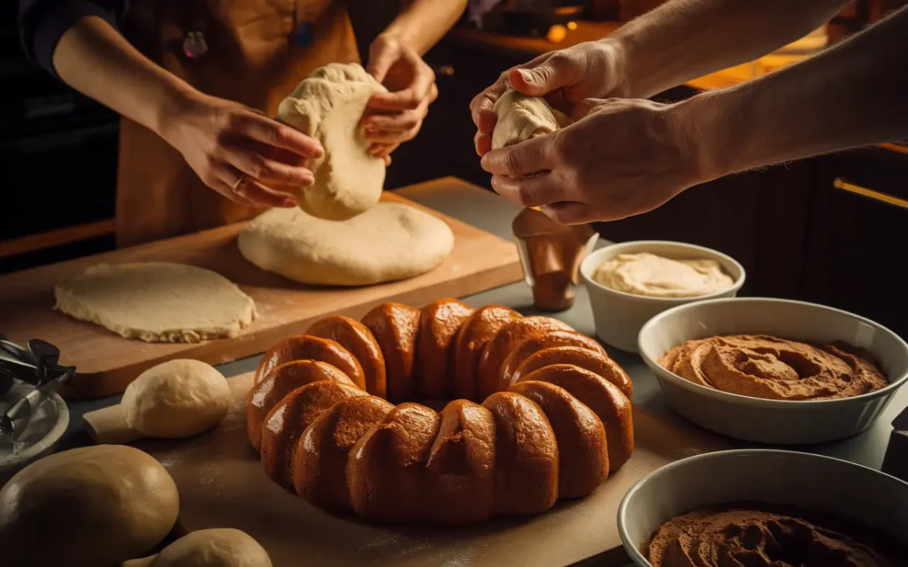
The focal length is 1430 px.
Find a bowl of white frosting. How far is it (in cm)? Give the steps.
Pixel: (651, 284)
Edge pixels: (589, 300), (740, 264)
Span in the image = sqrt((740 - 589)**2 + (300 - 264)**2) = 155 px
True span ~ 12.9 cm
Distance from the camera = focal length * true span / span in the image = 1430 * 12.9 / 155 = 119.0 cm
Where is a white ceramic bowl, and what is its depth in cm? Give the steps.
Pixel: (636, 308)
Edge pixels: (593, 309), (729, 257)
Span in the image = sqrt((729 - 593)**2 + (309 - 257)**2) = 146 px
True span ~ 12.0 cm
Distance from the camera = focal length * true span / span in the image = 1430 * 12.0 / 146 = 117.5 cm
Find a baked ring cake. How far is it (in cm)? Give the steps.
Pixel: (451, 450)
Edge pixels: (247, 413), (631, 416)
Span in the image = sqrt((631 - 247)**2 + (416 - 413)**2) = 384 px
True span ~ 27.1 cm
Distance from the camera = focal length * true span / span in the image = 1430 * 27.1 / 384 = 100.9 cm
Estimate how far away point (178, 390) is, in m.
1.05
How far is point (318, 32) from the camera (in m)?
1.46
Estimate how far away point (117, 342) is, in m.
1.20
